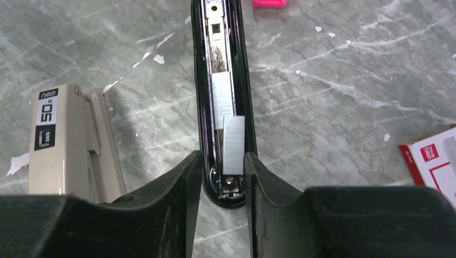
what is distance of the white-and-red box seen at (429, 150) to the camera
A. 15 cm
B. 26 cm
A.
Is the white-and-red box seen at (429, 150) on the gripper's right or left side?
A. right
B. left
A.
